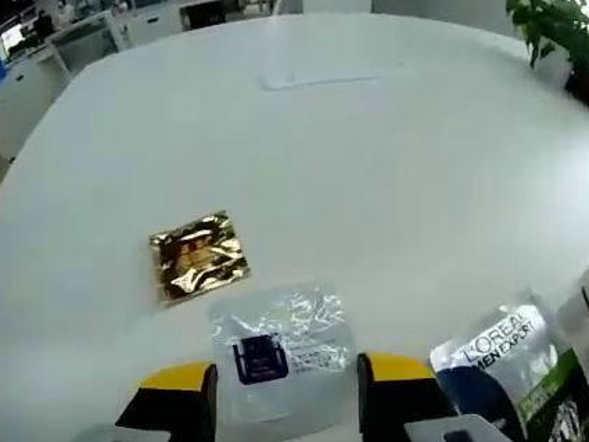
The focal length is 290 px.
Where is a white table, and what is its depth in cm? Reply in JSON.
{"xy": [381, 154], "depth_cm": 26.2}
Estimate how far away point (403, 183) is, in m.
0.23
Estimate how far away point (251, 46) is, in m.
0.53
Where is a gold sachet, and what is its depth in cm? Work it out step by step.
Pixel: (198, 255)
Edge pixels: (155, 272), (239, 242)
Apparent span = sqrt((239 - 155)^2 + (272 - 242)^2) = 89 px
True span: about 6.4 cm
Distance from the camera = focal length * true span / apparent span = 290 * 6.4 / 89 = 20.9 cm
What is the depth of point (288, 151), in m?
0.27
